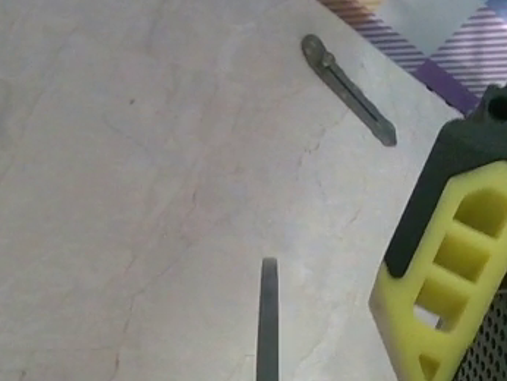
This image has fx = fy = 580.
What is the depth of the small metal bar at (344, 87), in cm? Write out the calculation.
Actual span: about 13.9 cm
Opposite edges: (302, 38), (393, 145)
Span in the image = sqrt((393 - 302)^2 + (145 - 38)^2) = 140 px
Depth = focal length * actual span / span in the image = 580 * 13.9 / 140 = 57.6 cm
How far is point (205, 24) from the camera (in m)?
0.514
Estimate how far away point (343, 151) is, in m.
0.534
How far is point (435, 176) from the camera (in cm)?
13.0
